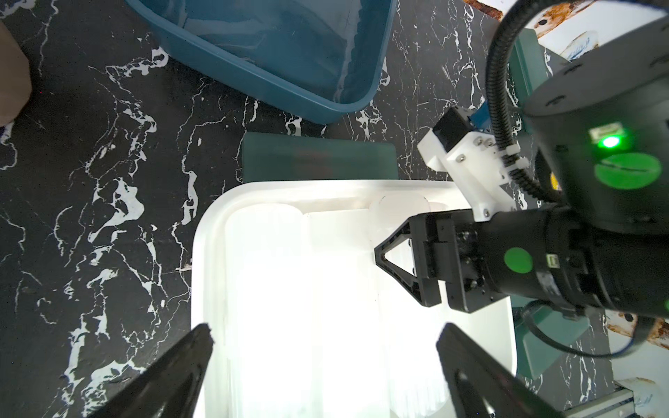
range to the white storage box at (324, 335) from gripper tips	18.3 cm.
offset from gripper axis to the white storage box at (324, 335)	0.3 cm to the left and 15.0 cm down.
